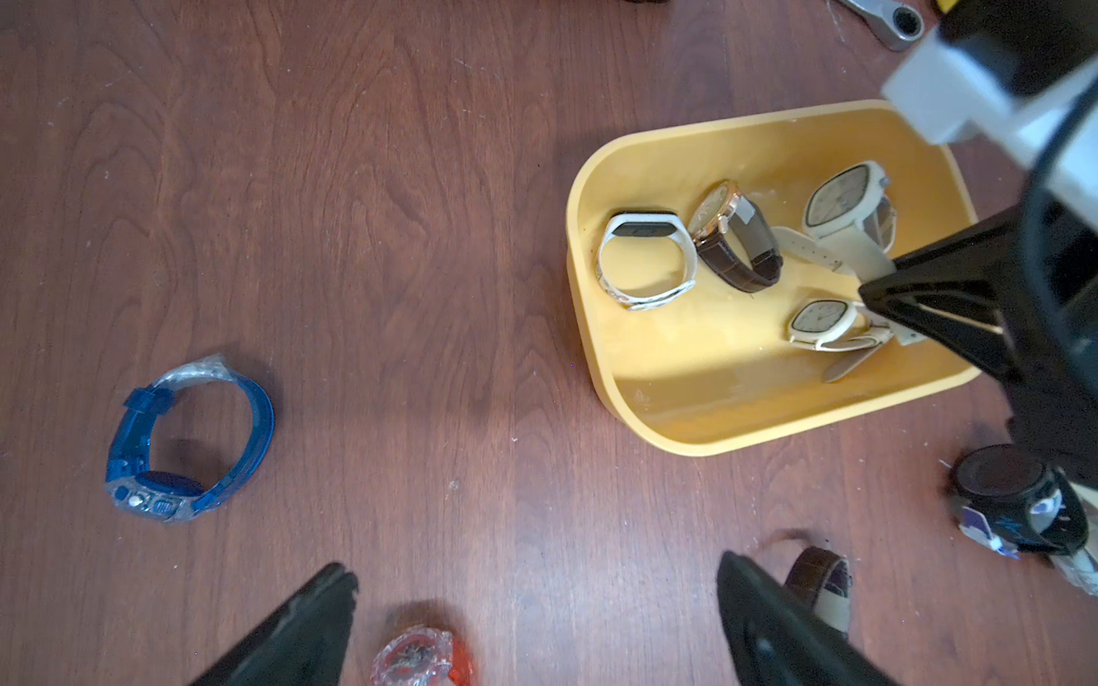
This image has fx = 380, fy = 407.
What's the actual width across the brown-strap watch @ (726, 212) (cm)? Approx. 4.7 centimeters
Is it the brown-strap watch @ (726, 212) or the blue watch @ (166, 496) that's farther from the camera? The brown-strap watch
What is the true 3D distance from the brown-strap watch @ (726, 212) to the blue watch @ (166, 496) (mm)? Approx. 346 millimeters
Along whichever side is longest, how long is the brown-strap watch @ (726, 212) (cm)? Approx. 7.2 centimeters
